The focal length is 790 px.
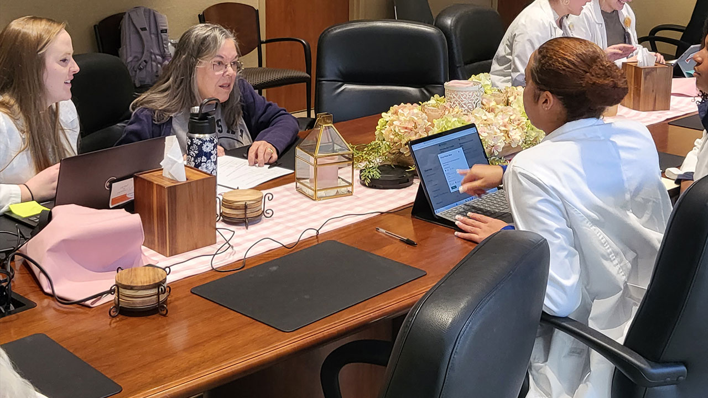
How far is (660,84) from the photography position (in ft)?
10.3

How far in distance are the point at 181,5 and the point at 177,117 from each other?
2.53 meters

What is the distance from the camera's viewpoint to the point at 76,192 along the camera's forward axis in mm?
1747

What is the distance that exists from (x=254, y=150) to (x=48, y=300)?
3.38ft

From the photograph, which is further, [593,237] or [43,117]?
[43,117]

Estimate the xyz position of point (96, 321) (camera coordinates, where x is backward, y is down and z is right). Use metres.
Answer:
(-1.40, 0.22, -0.46)

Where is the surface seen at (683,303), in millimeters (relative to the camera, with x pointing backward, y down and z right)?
(-1382, 183, 576)

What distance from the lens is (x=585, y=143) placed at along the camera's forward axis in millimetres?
1656

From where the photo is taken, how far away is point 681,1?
629 centimetres

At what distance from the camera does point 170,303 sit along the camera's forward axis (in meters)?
1.48

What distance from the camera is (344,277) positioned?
1.60m

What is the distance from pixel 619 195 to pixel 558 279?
263mm

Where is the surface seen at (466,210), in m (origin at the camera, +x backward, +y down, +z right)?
(-1.99, 0.03, 0.28)

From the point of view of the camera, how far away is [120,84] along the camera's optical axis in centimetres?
308

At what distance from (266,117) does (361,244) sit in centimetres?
111

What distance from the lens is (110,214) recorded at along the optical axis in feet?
5.24

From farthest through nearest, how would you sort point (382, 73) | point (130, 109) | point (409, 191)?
point (382, 73)
point (130, 109)
point (409, 191)

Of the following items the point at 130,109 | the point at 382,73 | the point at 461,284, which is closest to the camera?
the point at 461,284

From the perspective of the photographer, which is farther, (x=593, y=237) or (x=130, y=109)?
(x=130, y=109)

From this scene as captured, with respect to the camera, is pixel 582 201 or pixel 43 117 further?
pixel 43 117

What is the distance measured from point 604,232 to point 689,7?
5307 mm

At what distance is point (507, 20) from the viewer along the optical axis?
275 inches

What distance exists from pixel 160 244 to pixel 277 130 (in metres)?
0.95
